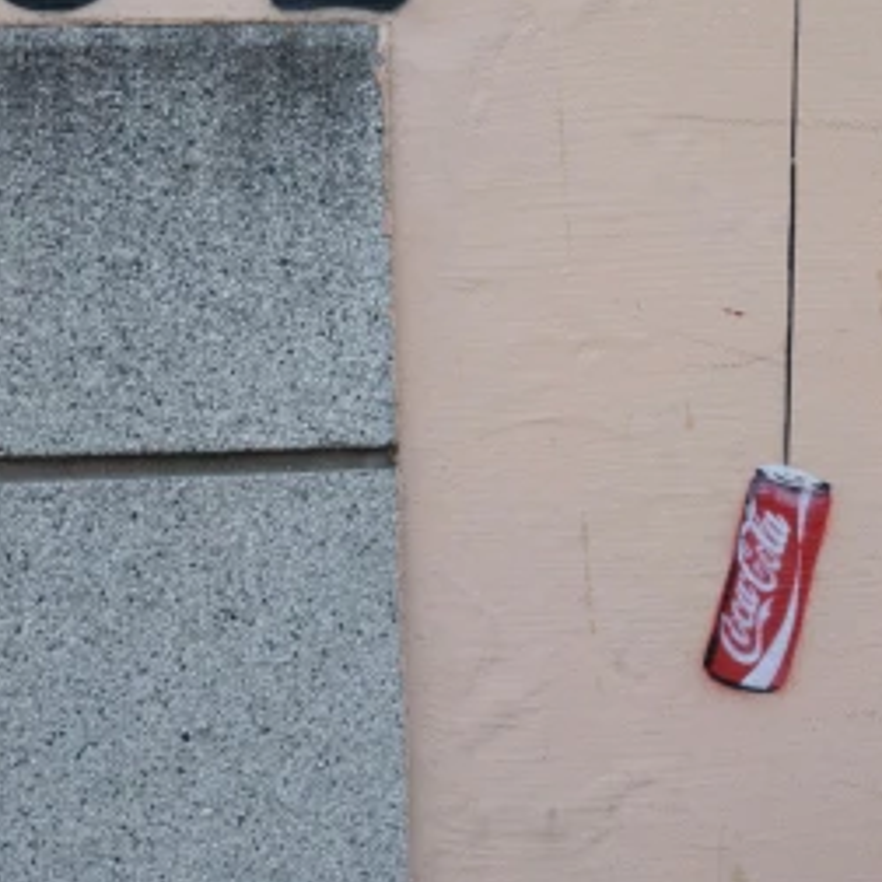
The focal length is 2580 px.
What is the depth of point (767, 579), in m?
3.184
